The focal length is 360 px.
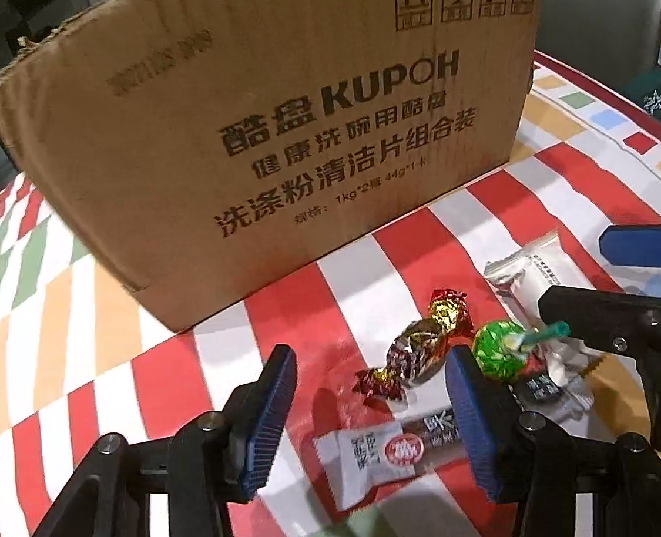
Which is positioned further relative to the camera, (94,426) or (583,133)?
(583,133)

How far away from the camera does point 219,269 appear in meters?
0.160

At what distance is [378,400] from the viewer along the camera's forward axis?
0.465ft

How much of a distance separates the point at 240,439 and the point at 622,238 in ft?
0.530

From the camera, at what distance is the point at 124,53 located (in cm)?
7.5

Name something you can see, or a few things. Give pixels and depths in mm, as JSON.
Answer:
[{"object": "tall cardboard box", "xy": [281, 120], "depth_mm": 119}, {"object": "foil-wrapped candy", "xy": [422, 349], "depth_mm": 135}, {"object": "white-and-brown candy bar", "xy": [387, 455], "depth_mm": 114}, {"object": "green lollipop", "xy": [499, 349], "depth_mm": 124}]

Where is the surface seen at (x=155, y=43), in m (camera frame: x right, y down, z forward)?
(-0.051, -0.062, 0.078)

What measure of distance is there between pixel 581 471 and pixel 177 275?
0.159 meters

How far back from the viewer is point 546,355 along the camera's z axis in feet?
0.400

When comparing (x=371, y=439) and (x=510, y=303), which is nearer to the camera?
(x=371, y=439)

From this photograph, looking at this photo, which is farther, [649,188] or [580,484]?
[649,188]

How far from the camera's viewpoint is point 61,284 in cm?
22.4

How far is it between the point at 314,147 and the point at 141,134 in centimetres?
6.5

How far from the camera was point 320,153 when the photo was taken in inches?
5.44

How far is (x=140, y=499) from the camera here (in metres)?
0.067

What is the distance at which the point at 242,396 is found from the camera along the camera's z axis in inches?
3.75

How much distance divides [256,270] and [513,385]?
0.126m

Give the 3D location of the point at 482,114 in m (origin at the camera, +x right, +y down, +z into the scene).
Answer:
(0.077, -0.080, 0.163)
